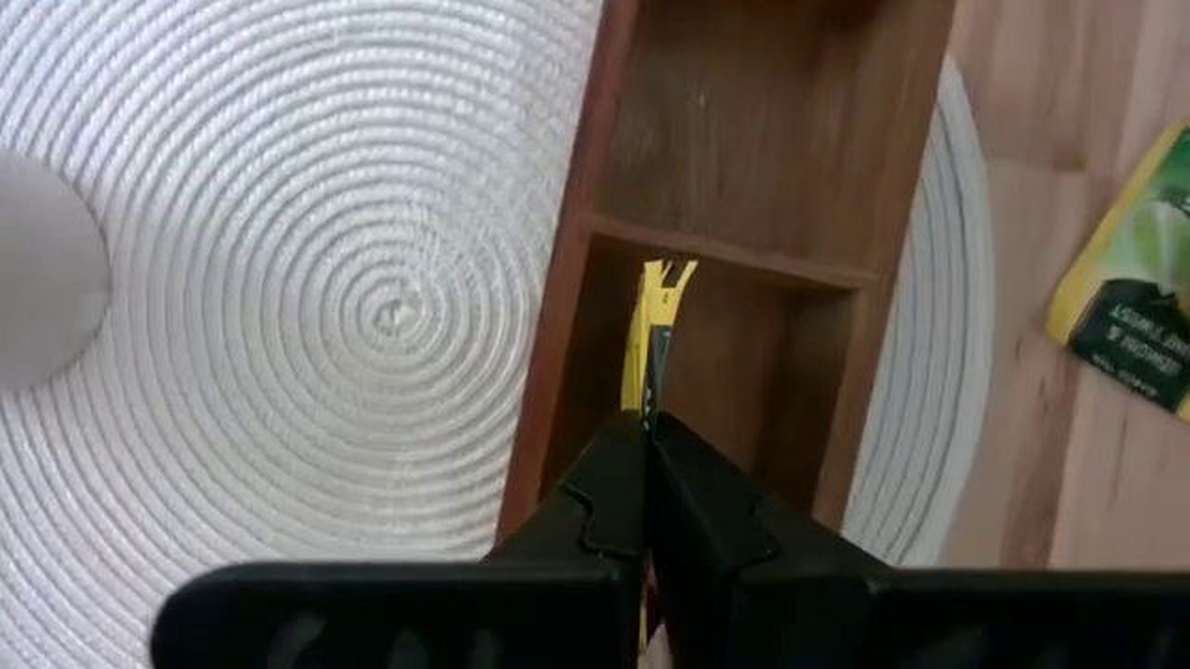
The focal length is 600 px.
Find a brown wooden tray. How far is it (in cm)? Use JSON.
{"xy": [750, 142], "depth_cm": 17.0}
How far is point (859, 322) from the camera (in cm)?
13.8
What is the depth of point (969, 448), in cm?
19.1
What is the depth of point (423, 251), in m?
0.18
